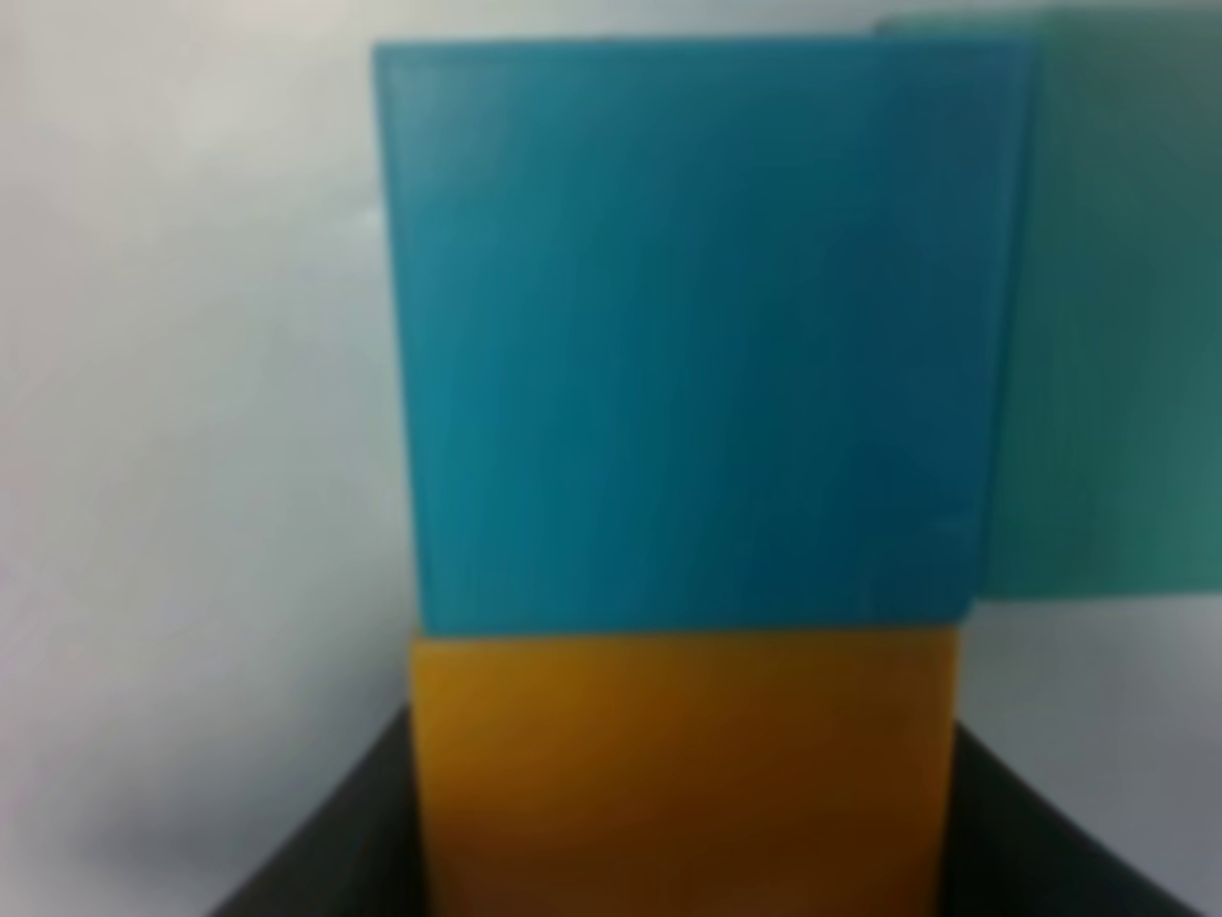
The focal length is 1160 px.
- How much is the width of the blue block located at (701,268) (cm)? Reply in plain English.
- Something like 4.0 centimeters.
